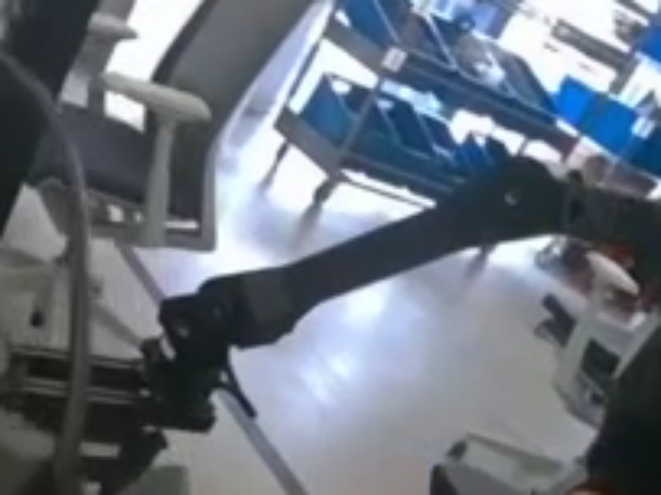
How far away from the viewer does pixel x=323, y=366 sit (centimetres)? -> 351.3 cm.
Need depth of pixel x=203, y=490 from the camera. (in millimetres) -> 2456 mm.
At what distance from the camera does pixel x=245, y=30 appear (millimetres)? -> 2522 mm.
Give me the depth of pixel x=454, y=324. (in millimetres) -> 4598 mm.
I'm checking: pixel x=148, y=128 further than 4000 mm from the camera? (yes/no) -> No.
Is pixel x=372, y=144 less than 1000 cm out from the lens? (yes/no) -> Yes.
